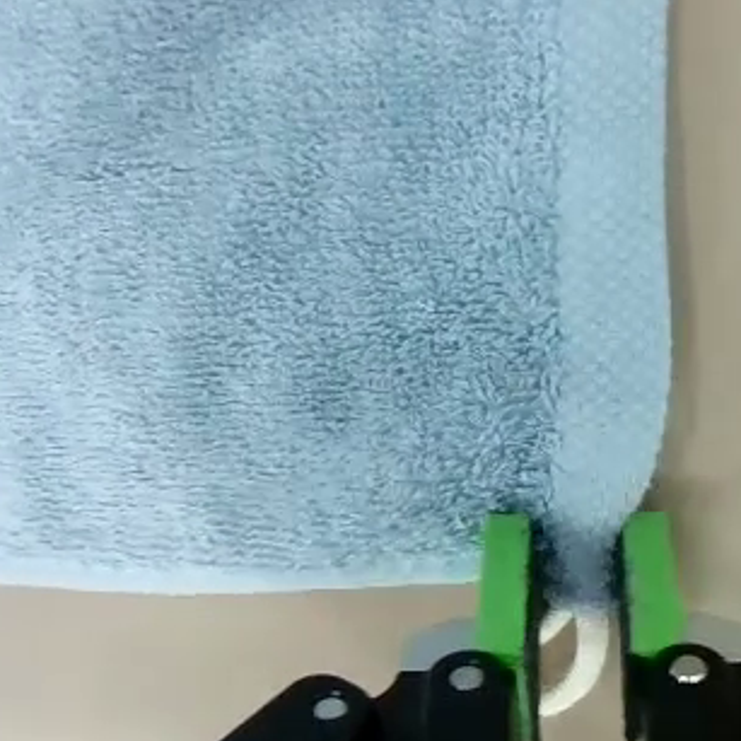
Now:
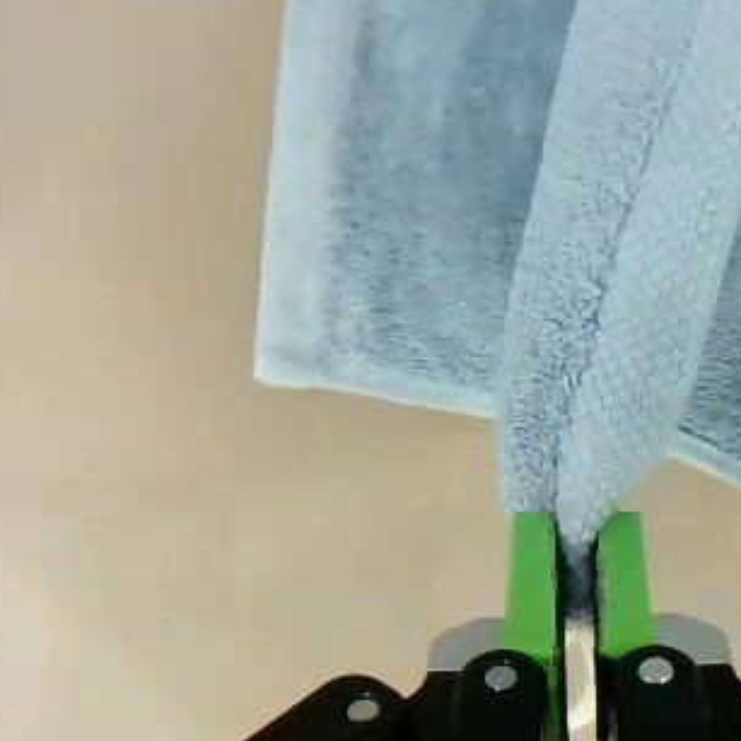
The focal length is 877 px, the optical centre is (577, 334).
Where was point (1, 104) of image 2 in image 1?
out of view
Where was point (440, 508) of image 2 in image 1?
out of view
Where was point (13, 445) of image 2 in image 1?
out of view
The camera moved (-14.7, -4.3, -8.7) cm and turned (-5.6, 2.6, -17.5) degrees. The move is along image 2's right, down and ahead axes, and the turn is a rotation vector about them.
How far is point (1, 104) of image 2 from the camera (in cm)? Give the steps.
In image 1: out of view, so can't triangulate
Estimated depth: about 19.7 cm
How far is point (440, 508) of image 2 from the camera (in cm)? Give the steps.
In image 1: out of view, so can't triangulate
Estimated depth: about 24.3 cm
